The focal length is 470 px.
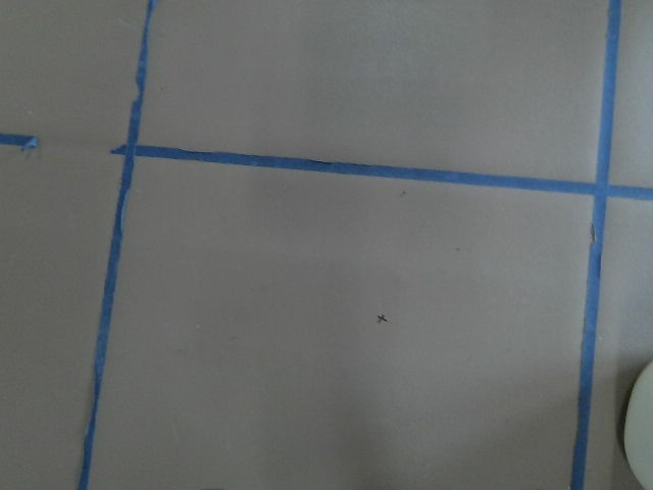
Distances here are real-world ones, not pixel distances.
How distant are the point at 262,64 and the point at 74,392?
32.8 cm

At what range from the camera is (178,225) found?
0.410 metres

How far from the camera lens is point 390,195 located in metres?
0.398

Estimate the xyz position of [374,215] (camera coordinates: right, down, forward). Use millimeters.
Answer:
(40, -23, 398)

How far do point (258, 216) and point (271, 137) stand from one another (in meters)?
0.070

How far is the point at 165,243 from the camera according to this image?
16.13 inches

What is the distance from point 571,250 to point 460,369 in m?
0.132

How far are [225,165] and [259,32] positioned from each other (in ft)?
0.403

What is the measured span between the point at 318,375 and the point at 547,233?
0.727 feet

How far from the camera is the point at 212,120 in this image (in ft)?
1.360

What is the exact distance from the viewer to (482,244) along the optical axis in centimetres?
39.0

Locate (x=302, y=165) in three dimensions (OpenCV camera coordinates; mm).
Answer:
(-22, -67, 405)

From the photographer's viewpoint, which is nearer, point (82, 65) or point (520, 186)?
point (520, 186)

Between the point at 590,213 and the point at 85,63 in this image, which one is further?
the point at 85,63

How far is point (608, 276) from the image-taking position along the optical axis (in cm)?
38.1

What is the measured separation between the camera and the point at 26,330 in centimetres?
41.4

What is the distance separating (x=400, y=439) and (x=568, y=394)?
0.140m

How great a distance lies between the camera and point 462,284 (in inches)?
15.32

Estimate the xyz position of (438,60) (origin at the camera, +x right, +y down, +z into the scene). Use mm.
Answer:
(94, -156, 403)

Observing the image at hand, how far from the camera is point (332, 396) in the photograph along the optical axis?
0.391 meters
